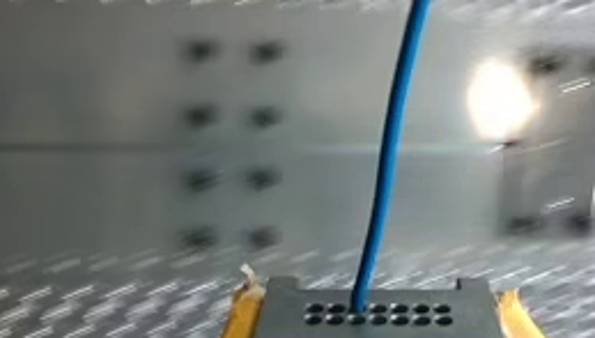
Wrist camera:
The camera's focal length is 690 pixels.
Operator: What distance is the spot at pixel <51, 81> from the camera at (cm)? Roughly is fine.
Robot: 34 centimeters.
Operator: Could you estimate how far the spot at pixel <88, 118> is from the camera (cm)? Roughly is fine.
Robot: 34 centimeters.
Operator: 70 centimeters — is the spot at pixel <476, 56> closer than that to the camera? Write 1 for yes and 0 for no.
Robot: 1
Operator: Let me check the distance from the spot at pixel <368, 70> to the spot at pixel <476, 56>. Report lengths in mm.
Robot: 55 millimeters.
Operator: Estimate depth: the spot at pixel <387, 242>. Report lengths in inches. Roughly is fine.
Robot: 14 inches.
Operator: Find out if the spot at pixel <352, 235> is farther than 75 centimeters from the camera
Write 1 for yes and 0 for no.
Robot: 0
